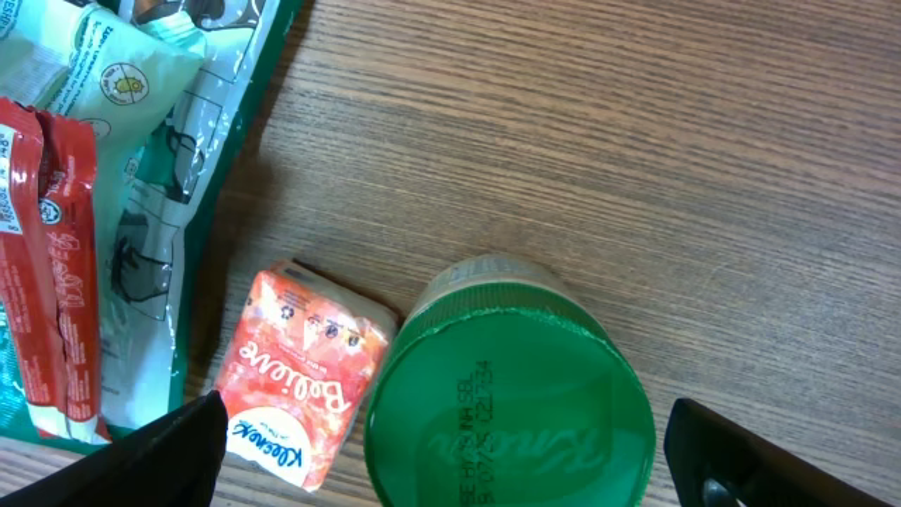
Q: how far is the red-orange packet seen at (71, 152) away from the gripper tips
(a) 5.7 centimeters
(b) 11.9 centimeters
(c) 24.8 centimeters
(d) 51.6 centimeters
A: b
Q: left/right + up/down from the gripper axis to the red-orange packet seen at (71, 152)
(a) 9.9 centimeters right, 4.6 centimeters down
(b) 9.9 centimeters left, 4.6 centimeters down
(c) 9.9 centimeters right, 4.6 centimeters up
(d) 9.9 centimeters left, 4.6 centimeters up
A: d
